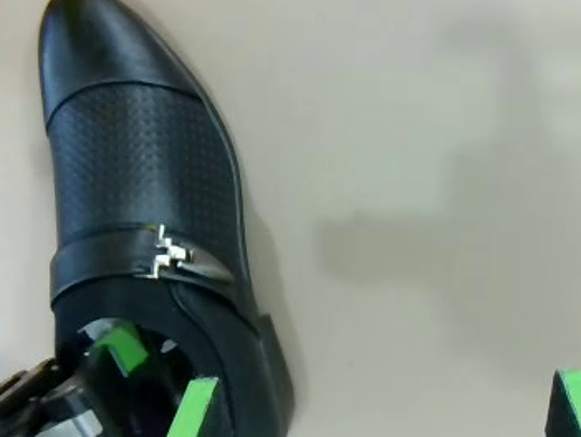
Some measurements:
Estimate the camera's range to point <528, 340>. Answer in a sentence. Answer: It's about 0.299 m away.
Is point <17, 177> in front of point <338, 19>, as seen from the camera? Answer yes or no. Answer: No.
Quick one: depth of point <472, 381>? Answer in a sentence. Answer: That's 0.311 m.
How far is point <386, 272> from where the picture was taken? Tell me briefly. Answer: 0.310 m.
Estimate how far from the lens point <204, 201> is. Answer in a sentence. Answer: I'd say 0.278 m.
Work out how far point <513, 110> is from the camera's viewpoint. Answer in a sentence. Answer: I'd estimate 0.280 m.
